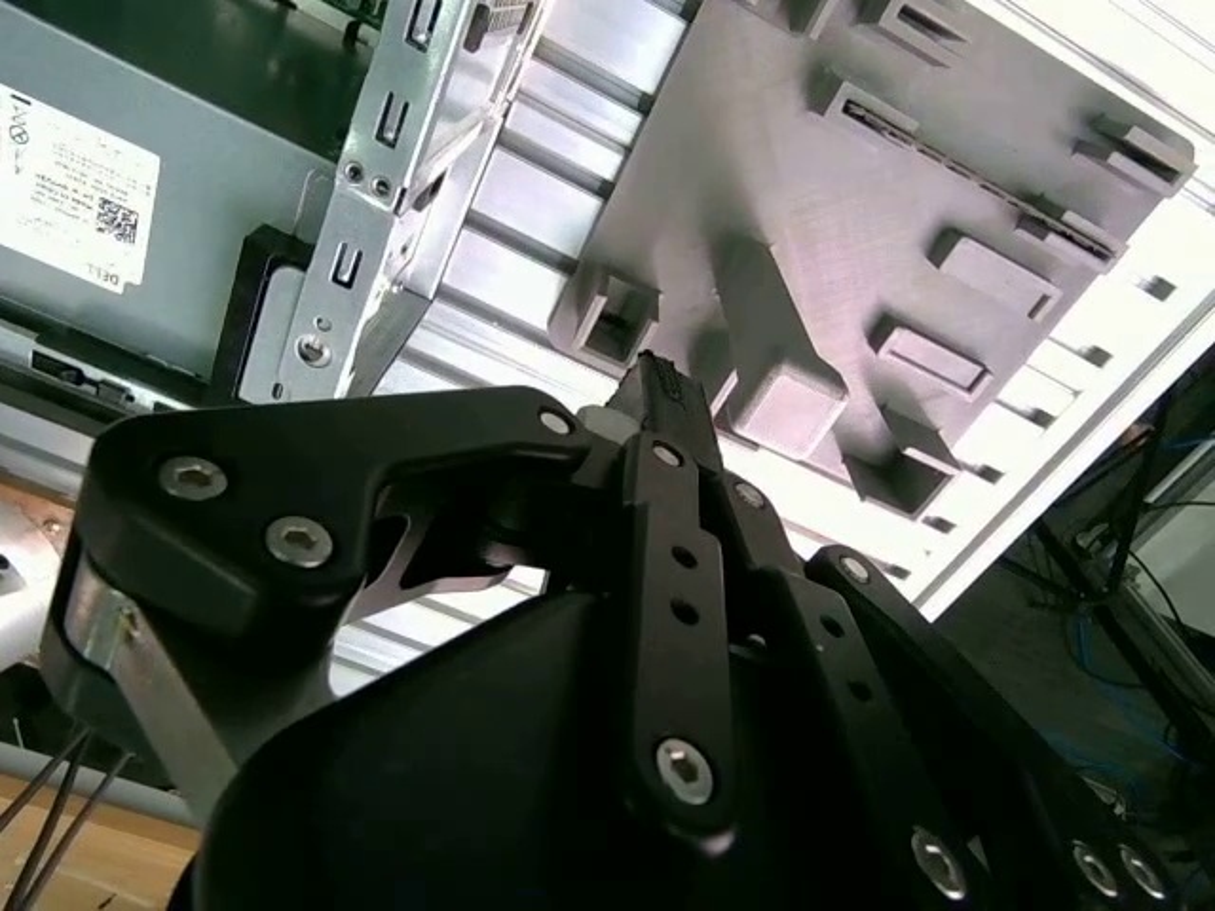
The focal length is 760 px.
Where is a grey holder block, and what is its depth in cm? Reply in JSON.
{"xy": [959, 255], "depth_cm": 33.0}
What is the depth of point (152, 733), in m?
0.076
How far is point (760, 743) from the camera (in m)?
0.083
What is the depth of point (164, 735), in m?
0.075
